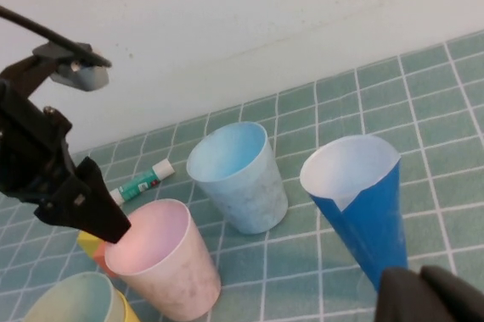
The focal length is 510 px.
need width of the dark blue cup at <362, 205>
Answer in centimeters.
5.0 cm
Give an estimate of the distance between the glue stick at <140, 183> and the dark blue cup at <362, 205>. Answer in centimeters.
37.5 cm
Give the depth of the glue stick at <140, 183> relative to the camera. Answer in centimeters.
63.4 cm
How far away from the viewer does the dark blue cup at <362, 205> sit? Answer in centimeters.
30.0 cm
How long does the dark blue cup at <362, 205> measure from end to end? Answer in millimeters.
89 mm
